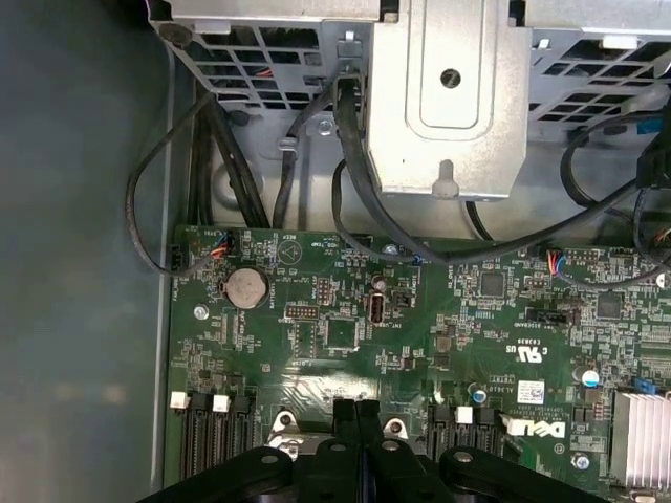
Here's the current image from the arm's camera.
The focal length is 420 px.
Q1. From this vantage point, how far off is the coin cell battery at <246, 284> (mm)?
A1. 206 millimeters

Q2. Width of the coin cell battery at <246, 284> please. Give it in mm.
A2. 20 millimeters

